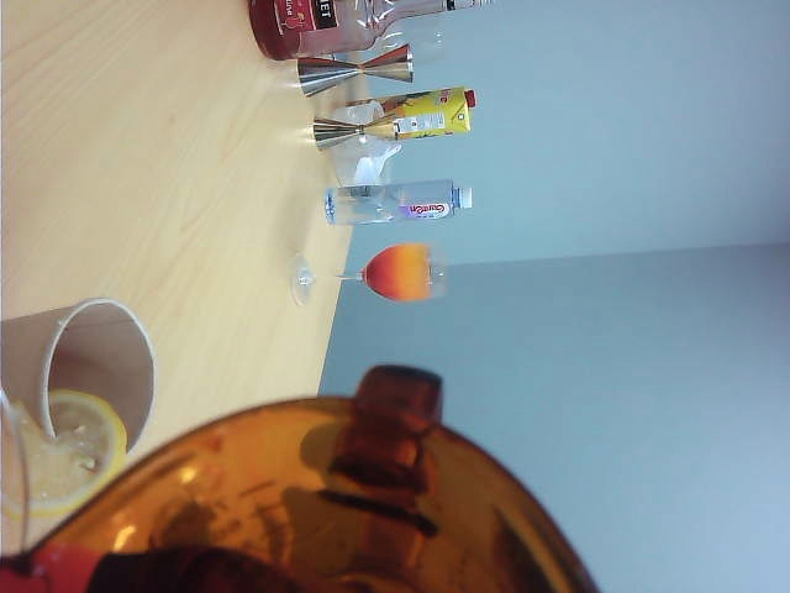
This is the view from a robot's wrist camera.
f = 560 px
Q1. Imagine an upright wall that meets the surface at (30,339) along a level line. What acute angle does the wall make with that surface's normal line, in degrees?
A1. 82

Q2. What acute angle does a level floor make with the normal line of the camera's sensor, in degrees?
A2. 11

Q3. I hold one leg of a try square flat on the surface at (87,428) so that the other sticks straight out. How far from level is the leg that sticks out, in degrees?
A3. 47

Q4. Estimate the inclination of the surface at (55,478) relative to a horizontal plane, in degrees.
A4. 40

